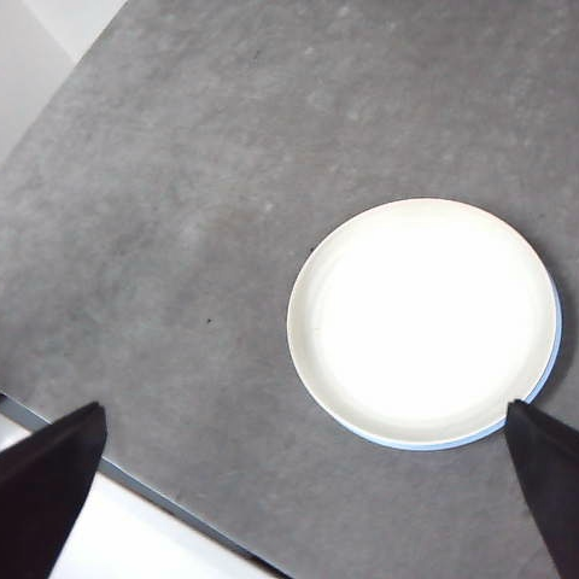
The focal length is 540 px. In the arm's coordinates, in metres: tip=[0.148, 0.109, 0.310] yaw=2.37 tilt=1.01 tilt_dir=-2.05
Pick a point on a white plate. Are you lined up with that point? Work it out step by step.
White plate: at (425, 310)
Where the gripper would land if lowered vertically: (489, 566)
Offset right in the image ≈ -0.016 m
Offset up in the image ≈ 0.184 m
Image right, in the arm's axes = (cos(yaw), sin(yaw)) = (cos(2.37), sin(2.37)) = (-0.717, 0.697)
Image up, in the arm's axes = (-sin(yaw), cos(yaw)) = (-0.697, -0.717)
Move = offset right × image right + offset up × image up = -0.016 × (-0.717, 0.697) + 0.184 × (-0.697, -0.717) = (-0.117, -0.143) m
New position = tip + move = (0.148, 0.109) + (-0.117, -0.143) = (0.031, -0.034) m
Distance to move = √((-0.117)² + (-0.143)²) = 0.185 m
Lined up (within 0.02 m)? 0.185 ≥ 0.02, so no
